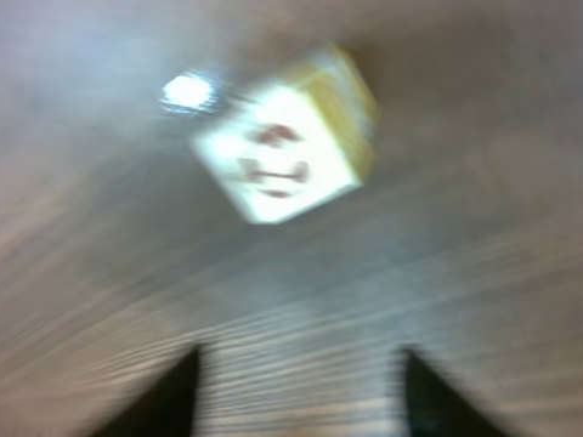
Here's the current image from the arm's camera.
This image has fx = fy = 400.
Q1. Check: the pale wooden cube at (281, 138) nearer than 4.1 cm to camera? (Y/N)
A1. N

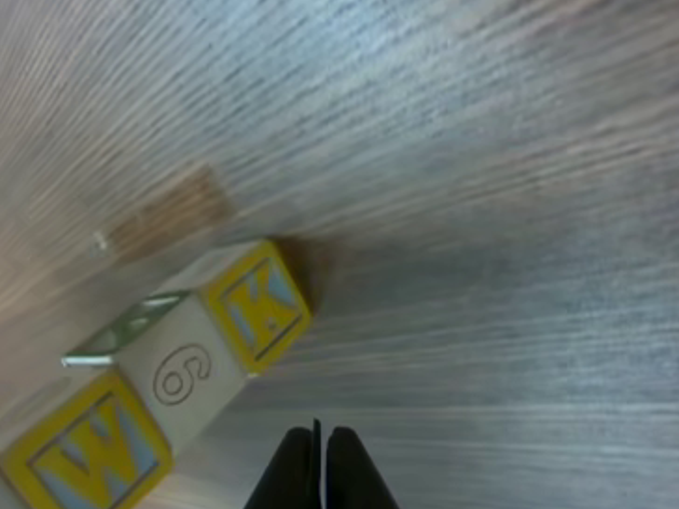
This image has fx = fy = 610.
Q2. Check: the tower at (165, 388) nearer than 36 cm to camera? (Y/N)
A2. Y

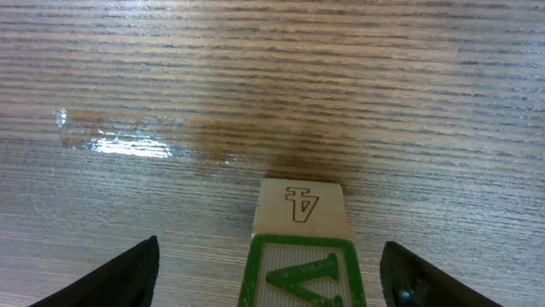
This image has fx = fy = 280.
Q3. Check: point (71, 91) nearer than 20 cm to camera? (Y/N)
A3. Y

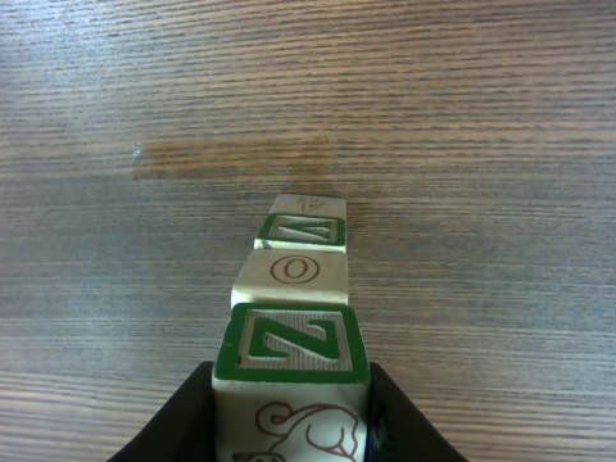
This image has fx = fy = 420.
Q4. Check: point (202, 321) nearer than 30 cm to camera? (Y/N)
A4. Y

